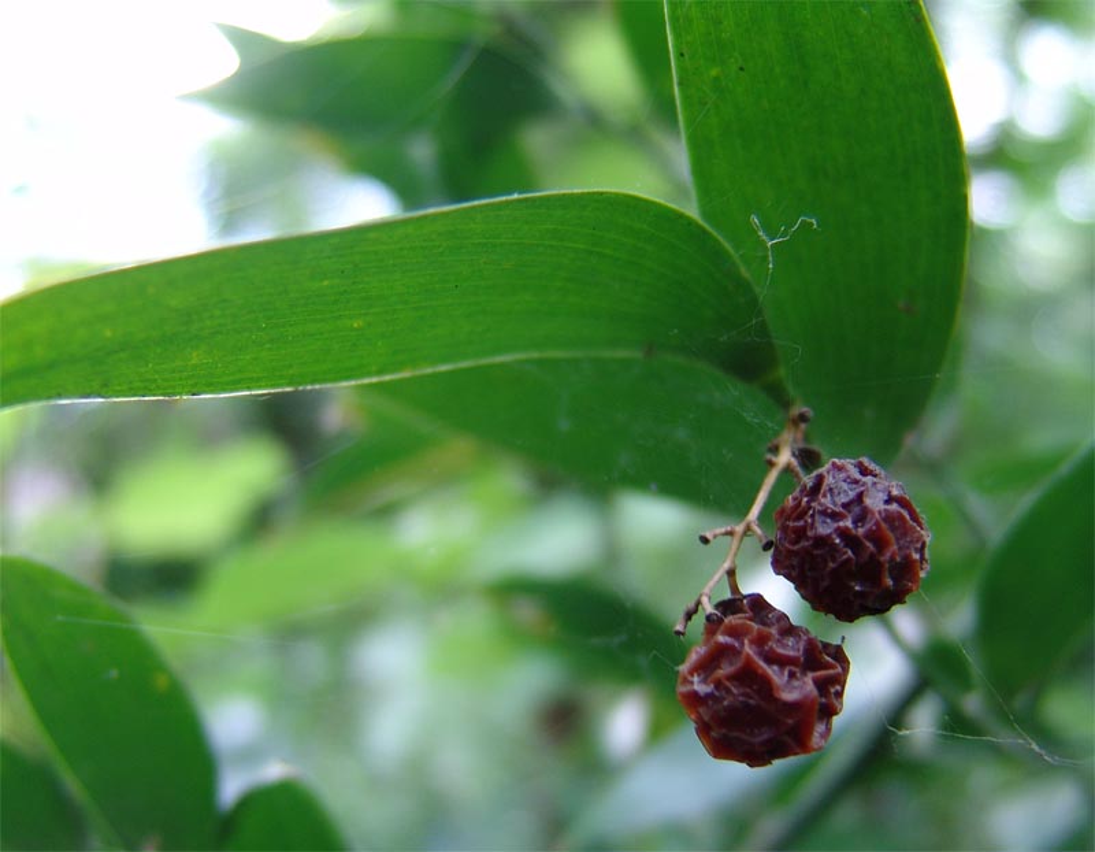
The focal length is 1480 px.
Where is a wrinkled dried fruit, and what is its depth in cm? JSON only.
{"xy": [761, 684], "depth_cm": 11.6}
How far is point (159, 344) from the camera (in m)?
0.115
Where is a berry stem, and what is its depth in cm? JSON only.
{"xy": [750, 521], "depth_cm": 12.2}
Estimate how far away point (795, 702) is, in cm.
11.6
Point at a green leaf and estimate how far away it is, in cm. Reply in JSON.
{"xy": [612, 422], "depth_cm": 15.1}
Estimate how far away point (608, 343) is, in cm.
13.1
